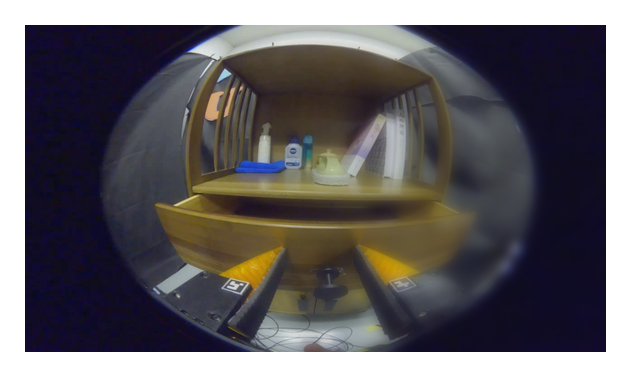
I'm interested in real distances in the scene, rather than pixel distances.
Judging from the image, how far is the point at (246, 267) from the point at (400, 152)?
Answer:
45.9 centimetres
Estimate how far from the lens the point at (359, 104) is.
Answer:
47.6 centimetres
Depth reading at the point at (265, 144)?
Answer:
47.0 centimetres
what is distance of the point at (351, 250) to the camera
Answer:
13.7 centimetres
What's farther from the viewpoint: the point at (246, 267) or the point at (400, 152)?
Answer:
the point at (400, 152)
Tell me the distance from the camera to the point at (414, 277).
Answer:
6.2 centimetres
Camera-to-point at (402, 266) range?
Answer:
8.6 centimetres
